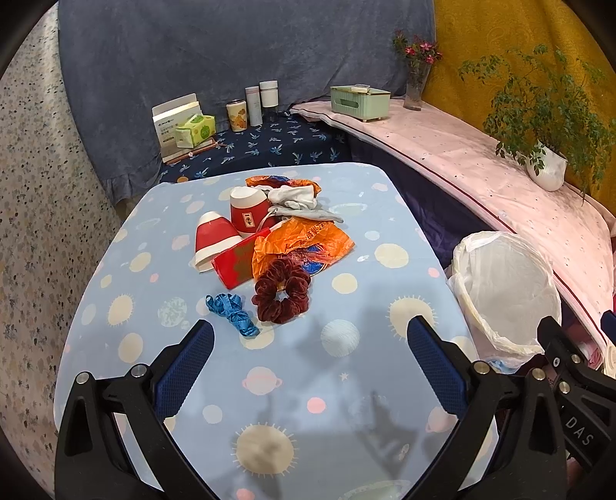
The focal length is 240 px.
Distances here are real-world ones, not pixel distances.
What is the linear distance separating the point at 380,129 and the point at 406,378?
2.201ft

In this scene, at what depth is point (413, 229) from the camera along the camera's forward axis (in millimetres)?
390

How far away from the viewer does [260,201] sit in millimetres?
344

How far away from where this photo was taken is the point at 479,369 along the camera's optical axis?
6.0 centimetres

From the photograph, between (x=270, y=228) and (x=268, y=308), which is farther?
(x=270, y=228)

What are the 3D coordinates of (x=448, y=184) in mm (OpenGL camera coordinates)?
(320, 151, -460)

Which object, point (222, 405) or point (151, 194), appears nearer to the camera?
point (222, 405)

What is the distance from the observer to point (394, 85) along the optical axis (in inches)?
40.83

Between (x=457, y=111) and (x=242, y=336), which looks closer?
(x=242, y=336)

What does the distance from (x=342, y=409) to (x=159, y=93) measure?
1.132 meters

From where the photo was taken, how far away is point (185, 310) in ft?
0.975

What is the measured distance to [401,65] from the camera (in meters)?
0.925

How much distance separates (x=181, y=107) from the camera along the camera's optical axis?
74.6 centimetres

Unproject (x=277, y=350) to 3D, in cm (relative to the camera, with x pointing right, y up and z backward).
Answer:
(-3.7, -11.7, -25.7)

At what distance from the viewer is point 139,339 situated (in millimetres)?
259

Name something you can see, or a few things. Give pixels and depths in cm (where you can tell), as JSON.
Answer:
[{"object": "blue ribbon", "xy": [231, 312], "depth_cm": 28.0}, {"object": "maroon scrunchie", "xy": [283, 294]}, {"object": "orange plastic bag", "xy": [304, 240], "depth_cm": 33.5}, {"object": "blue planet-print cloth", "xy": [346, 385], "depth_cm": 22.4}, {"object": "red packet", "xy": [236, 264], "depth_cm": 31.4}]

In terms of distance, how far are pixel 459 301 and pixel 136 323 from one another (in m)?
0.474

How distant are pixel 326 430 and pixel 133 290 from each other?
36.6cm
